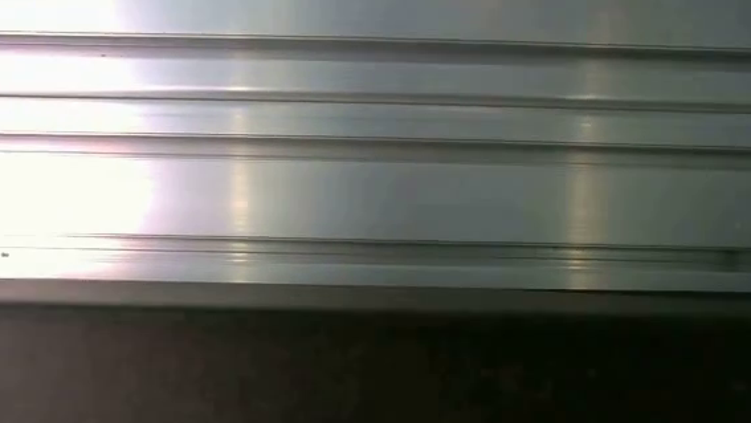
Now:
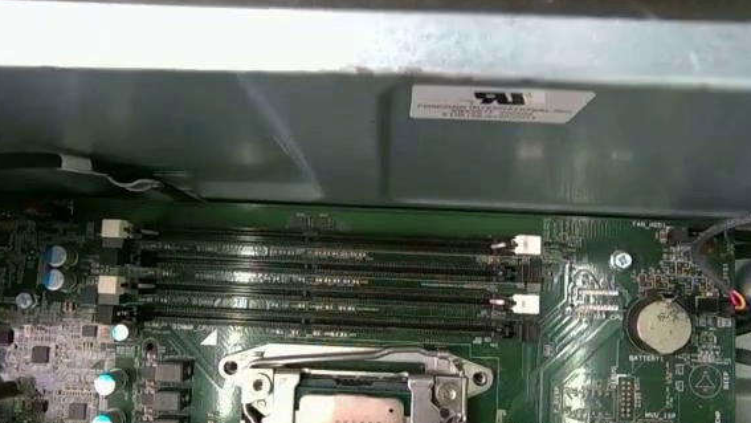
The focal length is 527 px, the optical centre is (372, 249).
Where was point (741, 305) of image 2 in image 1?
out of view
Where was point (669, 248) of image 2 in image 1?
out of view
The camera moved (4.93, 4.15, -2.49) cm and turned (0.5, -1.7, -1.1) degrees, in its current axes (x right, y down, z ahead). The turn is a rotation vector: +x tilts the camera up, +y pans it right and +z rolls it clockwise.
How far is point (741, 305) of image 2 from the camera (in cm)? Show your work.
In image 1: out of view, so can't triangulate
Estimated depth ≈ 17.6 cm
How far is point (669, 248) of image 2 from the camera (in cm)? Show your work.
In image 1: out of view, so can't triangulate
Estimated depth ≈ 19.9 cm
